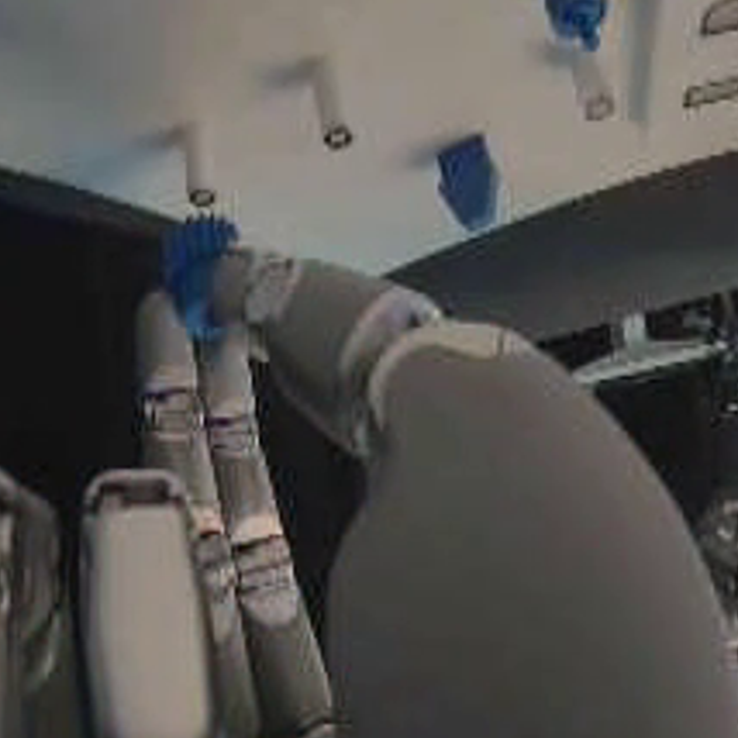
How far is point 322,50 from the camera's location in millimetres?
111

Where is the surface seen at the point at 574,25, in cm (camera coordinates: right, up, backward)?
(4.7, 6.4, -9.3)

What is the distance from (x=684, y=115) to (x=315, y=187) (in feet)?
0.462

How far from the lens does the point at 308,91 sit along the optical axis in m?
0.124

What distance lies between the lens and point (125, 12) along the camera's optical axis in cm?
8.2

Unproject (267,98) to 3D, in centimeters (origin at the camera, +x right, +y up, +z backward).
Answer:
(-2.7, 6.1, -12.2)

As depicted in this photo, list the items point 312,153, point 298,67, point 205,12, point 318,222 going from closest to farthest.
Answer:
point 205,12 → point 298,67 → point 312,153 → point 318,222

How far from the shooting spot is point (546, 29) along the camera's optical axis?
11.5 cm

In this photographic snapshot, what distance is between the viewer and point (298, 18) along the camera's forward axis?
10.0 centimetres

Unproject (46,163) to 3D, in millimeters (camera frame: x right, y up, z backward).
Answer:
(-90, 51, -110)

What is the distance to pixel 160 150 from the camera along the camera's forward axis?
0.414 feet

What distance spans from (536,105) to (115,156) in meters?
0.134

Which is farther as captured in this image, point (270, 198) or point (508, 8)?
point (270, 198)

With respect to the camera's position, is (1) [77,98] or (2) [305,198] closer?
(1) [77,98]

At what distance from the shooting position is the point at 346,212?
195 mm

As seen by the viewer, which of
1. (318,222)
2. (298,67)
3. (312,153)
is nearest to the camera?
(298,67)

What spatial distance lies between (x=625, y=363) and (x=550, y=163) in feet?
4.686

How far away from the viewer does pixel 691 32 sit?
4.09 inches

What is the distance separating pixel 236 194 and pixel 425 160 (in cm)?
7.0

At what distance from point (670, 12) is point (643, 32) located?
14mm

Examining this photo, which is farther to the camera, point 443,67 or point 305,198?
point 305,198

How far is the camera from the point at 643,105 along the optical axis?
0.144m
